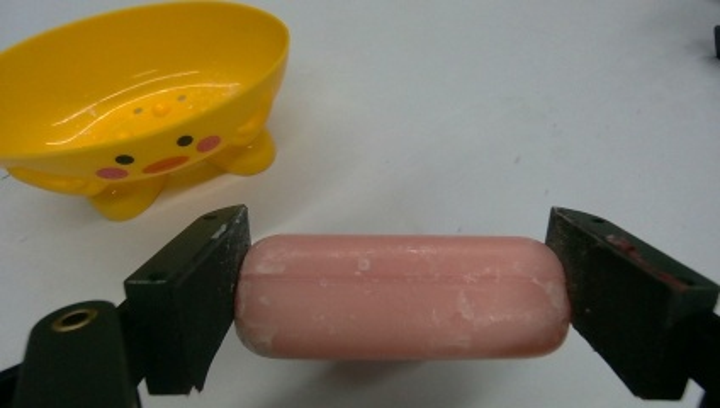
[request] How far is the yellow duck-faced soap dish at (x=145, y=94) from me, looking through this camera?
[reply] Close to 17.3 centimeters.
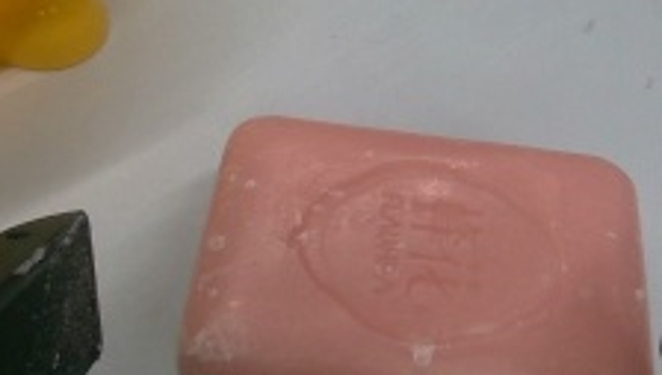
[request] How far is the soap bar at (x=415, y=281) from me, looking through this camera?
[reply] Close to 10.2 centimeters.
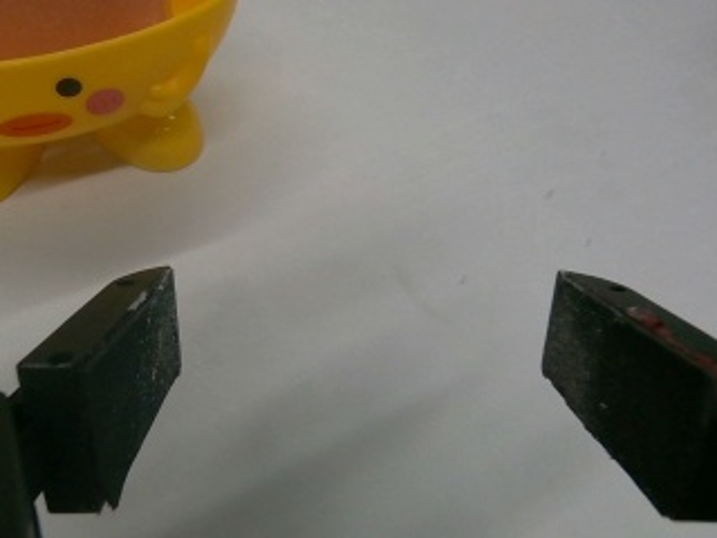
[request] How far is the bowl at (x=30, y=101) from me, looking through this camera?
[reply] Close to 10.6 centimeters.
